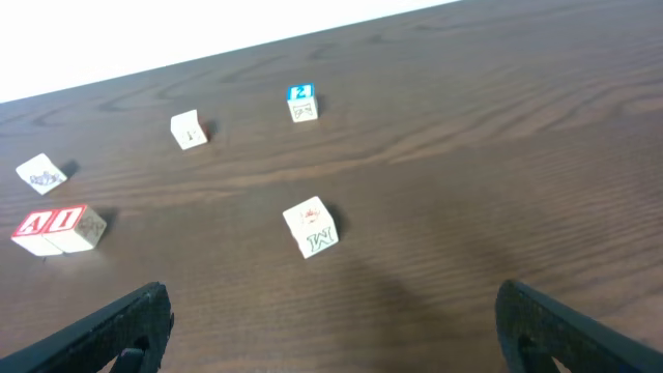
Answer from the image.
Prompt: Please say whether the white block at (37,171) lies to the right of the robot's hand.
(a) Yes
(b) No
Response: (b)

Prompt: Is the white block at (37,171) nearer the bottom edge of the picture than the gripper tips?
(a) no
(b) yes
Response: (a)

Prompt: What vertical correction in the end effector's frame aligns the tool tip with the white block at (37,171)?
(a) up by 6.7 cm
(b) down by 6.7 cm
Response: (b)

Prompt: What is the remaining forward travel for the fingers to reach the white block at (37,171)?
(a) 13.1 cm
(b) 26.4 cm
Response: (b)

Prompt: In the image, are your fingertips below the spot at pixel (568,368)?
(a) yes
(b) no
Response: (b)

